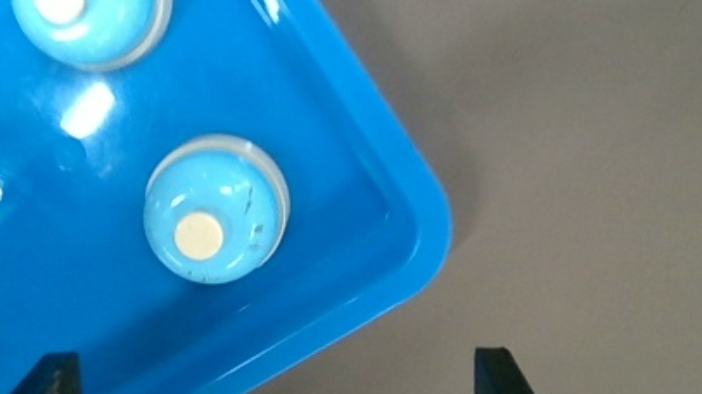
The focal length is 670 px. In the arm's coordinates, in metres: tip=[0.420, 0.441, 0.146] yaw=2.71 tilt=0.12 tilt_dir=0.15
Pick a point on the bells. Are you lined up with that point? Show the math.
Bells: pixel (216, 211)
Spot straight below the gripper: (326, 190)
Gap right in the picture: about -0.042 m
Gap up in the picture: about 0.001 m
Picture right, in the arm's axes = (cos(yaw), sin(yaw)) = (cos(2.71), sin(2.71)) = (-0.908, 0.418)
Picture up, in the arm's axes = (-sin(yaw), cos(yaw)) = (-0.418, -0.908)
Move = gap right * picture right + gap up * picture up = -0.042 * (-0.908, 0.418) + 0.001 * (-0.418, -0.908) = (0.038, -0.018) m
Target = tip + move = (0.420, 0.441) + (0.038, -0.018) = (0.458, 0.423) m
Length of the move = sqrt(0.038^2 + (-0.018)^2) = 0.042 m
Lined up (within 0.02 m)? 0.042 >= 0.02, so no
